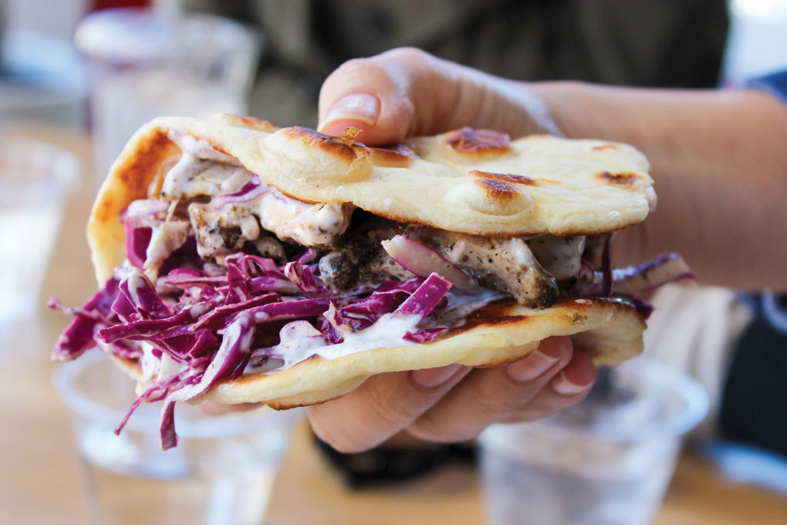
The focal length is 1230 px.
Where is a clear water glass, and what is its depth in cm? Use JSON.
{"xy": [161, 71], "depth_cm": 67.7}
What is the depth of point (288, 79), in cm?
81.8
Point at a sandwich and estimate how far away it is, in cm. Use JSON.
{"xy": [352, 255], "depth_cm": 31.7}
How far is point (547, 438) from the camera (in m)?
0.437
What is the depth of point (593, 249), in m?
0.368
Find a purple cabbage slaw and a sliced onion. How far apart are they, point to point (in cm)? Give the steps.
Purple cabbage slaw: pixel (257, 308), depth ~ 31.0 cm
Sliced onion: pixel (427, 262), depth ~ 30.8 cm
Difference in the image plane ~ 4.5 cm
Depth difference = 31.0 - 30.8 = 0.2 cm
Total distance = sqrt(difference in the image plane**2 + depth difference**2) = sqrt(4.5**2 + 0.2**2) = 4.5 cm
